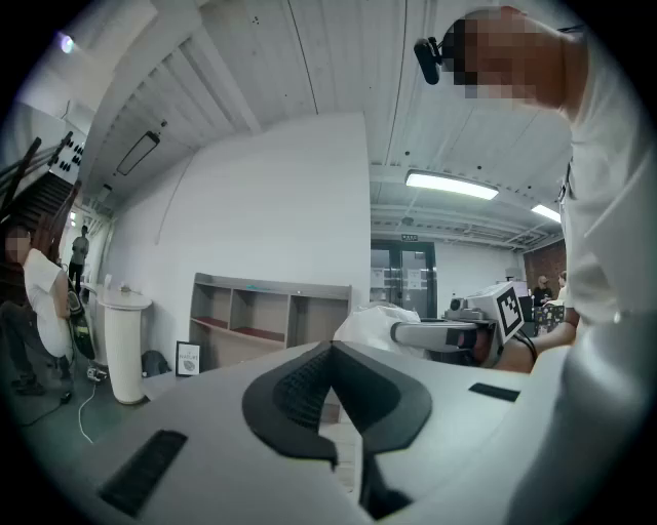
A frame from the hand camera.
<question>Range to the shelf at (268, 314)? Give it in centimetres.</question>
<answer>Depth: 77.7 cm.</answer>
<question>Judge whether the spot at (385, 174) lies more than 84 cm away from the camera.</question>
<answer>yes</answer>
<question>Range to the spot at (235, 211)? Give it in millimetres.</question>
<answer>I'd estimate 969 mm.</answer>
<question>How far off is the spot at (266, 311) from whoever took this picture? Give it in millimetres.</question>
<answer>About 783 mm.</answer>
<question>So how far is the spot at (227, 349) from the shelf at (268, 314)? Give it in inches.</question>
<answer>~14.7 in</answer>
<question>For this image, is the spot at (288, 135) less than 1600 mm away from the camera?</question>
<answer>yes</answer>
